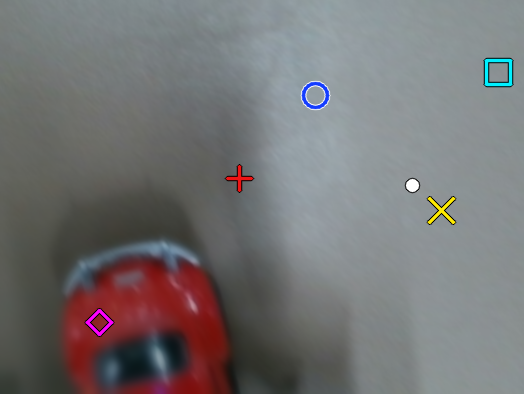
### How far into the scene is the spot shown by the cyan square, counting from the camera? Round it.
About 7 inches.

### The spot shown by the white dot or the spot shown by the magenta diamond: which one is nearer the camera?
The spot shown by the magenta diamond.

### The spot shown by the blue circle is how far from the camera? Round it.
About 6 inches.

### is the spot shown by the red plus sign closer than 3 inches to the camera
No.

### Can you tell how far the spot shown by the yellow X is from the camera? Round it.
About 7 inches.

